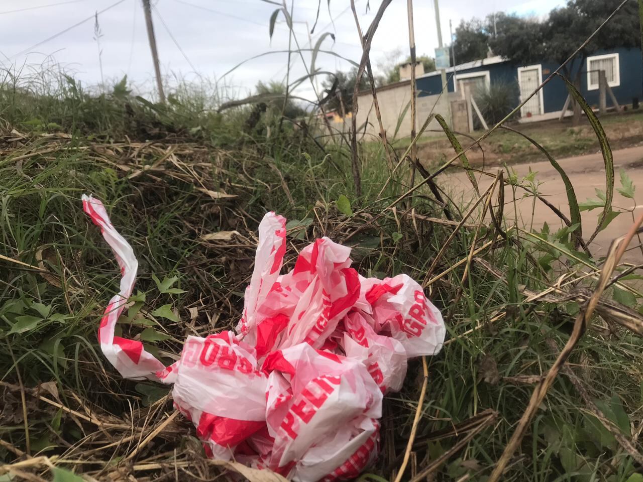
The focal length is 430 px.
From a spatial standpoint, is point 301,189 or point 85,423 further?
point 301,189

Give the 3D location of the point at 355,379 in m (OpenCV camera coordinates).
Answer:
(0.07, 0.28, 0.86)

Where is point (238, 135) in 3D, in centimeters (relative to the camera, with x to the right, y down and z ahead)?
(-56, -71, 291)

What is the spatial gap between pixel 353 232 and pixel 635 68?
17318 millimetres

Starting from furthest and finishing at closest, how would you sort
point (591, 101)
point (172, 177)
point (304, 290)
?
point (591, 101) → point (172, 177) → point (304, 290)

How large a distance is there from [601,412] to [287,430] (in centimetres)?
62

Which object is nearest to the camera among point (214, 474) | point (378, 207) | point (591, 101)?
point (214, 474)

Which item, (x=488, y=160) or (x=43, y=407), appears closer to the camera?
(x=43, y=407)

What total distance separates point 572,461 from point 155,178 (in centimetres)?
180

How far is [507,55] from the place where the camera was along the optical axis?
1555 centimetres

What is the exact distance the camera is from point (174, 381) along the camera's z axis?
1.01 metres

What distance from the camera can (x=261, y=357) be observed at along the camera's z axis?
1.08 metres

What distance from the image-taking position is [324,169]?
7.93 ft

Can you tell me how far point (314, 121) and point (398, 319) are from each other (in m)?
2.64

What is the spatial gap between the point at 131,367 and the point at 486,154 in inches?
355

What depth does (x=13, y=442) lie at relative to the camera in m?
0.93

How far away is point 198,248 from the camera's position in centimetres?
168

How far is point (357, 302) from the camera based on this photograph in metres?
1.12

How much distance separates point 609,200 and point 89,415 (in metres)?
1.55

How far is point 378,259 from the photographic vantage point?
1408mm

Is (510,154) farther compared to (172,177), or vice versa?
(510,154)

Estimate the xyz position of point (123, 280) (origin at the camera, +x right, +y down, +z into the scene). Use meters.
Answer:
(-0.58, 0.12, 1.26)

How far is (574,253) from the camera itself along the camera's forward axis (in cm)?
128
